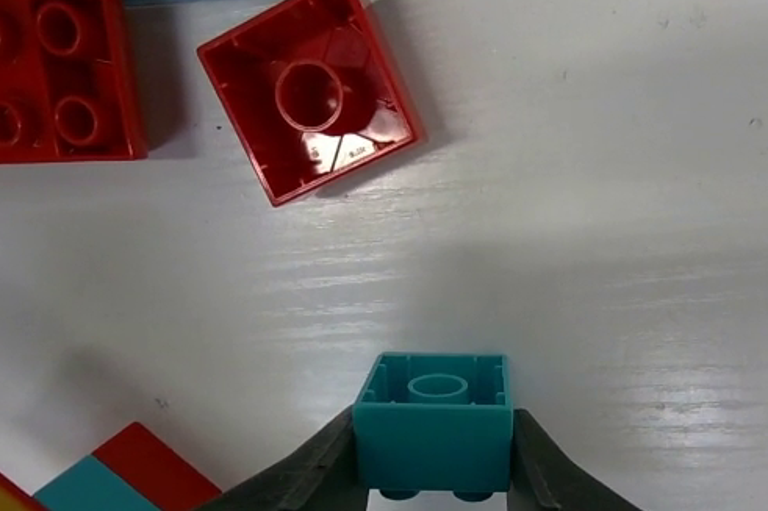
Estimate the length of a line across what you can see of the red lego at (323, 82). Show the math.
True size ≈ 3.2 cm
Endpoints: (235, 126), (386, 52)
Size in pixels = √((386 - 235)² + (126 - 52)²) = 168 px
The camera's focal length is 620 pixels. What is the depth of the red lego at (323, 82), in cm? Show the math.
Distance from the camera = focal length × true size / size in pixels = 620 × 3.2 / 168 = 11.8 cm
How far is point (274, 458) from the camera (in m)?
0.162
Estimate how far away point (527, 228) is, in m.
0.139
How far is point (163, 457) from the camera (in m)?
0.160
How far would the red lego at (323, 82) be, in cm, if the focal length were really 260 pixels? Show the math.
Distance from the camera = focal length × true size / size in pixels = 260 × 3.2 / 168 = 5.0 cm
